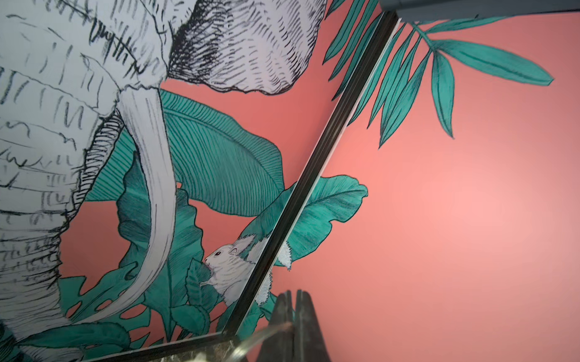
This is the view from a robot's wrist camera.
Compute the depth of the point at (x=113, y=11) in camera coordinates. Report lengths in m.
0.273 metres
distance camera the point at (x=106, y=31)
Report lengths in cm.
27.6 centimetres
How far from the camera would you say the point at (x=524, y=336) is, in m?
0.285 metres
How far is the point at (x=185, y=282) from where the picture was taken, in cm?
50.7 centimetres
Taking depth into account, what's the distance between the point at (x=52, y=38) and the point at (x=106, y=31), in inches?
2.2 inches
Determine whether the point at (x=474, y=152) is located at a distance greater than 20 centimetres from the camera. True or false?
true
